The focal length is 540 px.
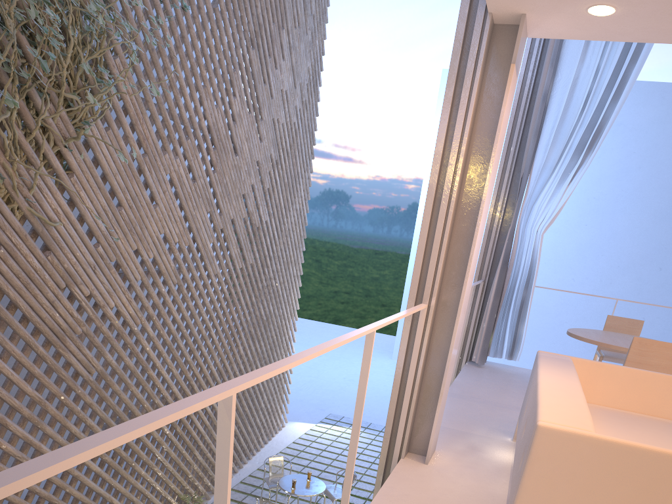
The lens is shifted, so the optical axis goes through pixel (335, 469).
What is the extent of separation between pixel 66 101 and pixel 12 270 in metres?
0.69

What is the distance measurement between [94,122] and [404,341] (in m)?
1.61

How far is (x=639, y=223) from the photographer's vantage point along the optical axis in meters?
7.96

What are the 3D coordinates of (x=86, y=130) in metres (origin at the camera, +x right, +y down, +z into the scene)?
(-0.96, -1.31, 2.09)

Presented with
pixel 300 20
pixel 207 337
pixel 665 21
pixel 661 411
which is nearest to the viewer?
pixel 665 21

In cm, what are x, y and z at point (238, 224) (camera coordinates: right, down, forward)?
(-67, -167, 370)

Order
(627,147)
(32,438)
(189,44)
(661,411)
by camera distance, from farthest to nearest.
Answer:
1. (627,147)
2. (189,44)
3. (32,438)
4. (661,411)

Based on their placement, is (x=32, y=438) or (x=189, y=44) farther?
(x=189, y=44)

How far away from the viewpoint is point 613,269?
326 inches

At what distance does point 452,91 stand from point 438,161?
0.16 meters

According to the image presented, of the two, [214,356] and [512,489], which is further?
[214,356]

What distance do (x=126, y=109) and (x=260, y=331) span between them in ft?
7.85

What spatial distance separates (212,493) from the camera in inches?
170

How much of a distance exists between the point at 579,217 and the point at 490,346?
6403mm

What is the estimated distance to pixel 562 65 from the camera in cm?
277

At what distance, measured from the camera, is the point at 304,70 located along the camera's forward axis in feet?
14.0

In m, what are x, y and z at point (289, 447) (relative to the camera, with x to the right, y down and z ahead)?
(-0.47, -0.22, 5.39)

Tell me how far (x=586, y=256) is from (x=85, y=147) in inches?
318

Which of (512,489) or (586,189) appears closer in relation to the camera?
(512,489)

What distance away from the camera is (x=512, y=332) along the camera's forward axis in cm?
325

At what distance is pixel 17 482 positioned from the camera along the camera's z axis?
332mm

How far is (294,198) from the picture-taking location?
472 cm

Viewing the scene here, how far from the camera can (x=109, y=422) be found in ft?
8.83
